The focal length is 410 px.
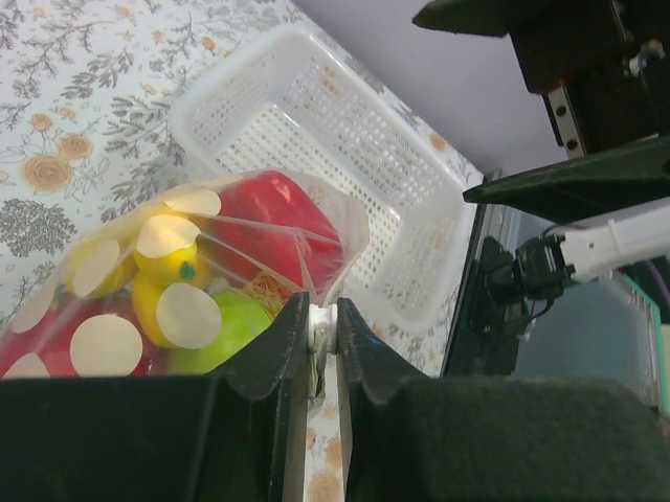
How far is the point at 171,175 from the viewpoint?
466mm

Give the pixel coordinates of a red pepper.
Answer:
[277, 225]

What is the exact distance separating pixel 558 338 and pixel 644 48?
2.202 feet

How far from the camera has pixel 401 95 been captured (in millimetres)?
797

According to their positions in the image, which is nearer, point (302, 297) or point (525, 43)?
point (302, 297)

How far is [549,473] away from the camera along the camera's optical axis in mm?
29

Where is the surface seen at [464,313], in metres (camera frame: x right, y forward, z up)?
(0.213, 0.634, -0.090)

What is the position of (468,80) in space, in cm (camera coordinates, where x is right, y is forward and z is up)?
(25.4, 73.1, 31.4)

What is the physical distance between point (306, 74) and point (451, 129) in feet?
1.240

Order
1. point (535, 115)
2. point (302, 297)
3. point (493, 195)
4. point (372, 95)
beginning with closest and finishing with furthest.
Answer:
point (302, 297)
point (493, 195)
point (372, 95)
point (535, 115)

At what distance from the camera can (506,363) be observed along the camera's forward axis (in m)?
0.648

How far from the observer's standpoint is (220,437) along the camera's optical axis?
3.9cm

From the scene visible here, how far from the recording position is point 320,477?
431mm

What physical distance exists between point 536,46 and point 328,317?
0.201 metres

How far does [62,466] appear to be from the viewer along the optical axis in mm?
29

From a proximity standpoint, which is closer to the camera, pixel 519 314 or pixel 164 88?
pixel 164 88

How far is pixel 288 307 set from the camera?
12.8 centimetres

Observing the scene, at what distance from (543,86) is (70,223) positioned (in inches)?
16.12
